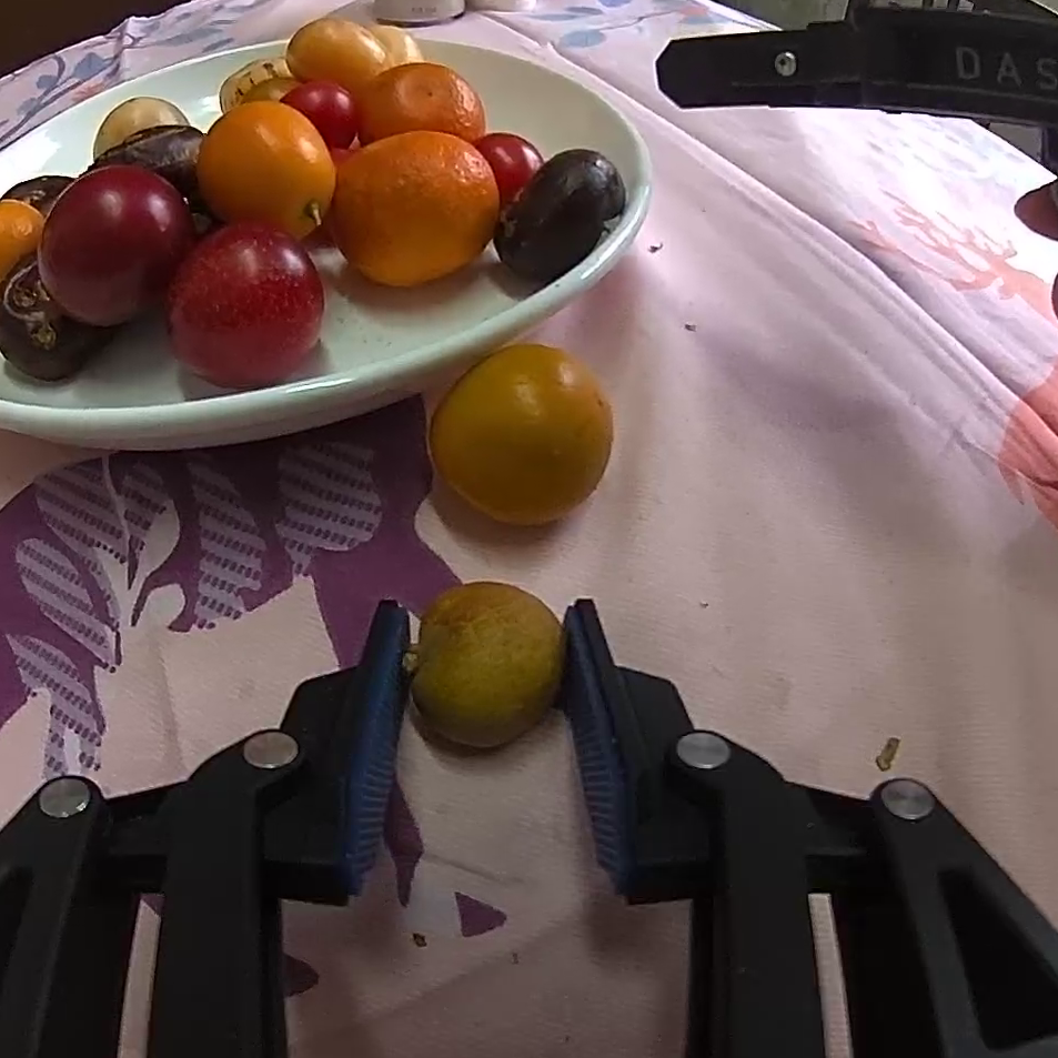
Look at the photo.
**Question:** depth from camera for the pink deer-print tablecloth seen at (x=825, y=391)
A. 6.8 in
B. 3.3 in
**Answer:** A

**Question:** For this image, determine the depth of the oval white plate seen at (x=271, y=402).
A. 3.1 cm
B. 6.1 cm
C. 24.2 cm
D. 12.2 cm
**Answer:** D

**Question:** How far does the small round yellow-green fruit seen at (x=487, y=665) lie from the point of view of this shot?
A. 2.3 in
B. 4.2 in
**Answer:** B

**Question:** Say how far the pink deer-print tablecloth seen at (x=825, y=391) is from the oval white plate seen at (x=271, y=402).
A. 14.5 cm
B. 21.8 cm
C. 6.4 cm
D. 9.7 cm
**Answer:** A

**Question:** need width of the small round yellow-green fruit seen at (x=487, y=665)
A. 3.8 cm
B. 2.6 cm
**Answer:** B

